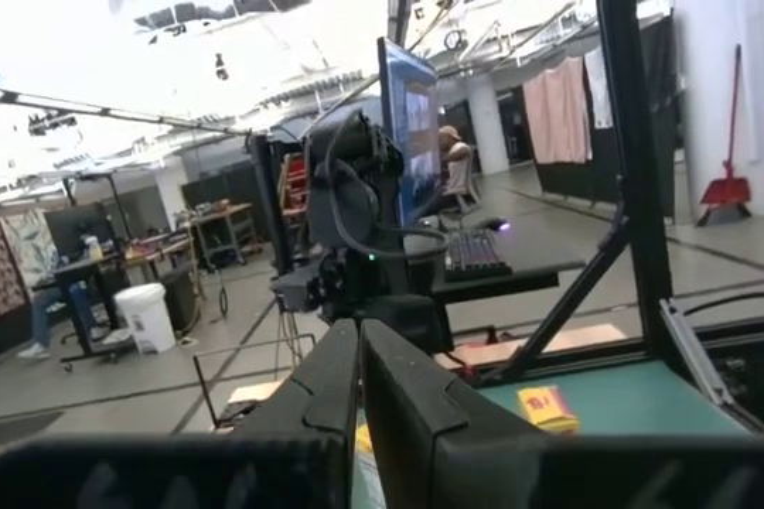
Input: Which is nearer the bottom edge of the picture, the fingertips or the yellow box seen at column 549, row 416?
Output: the yellow box seen at column 549, row 416
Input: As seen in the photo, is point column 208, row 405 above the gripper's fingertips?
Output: no
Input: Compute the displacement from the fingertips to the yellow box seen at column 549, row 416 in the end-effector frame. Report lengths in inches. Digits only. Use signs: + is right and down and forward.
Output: 8.6, 9.6, 10.7
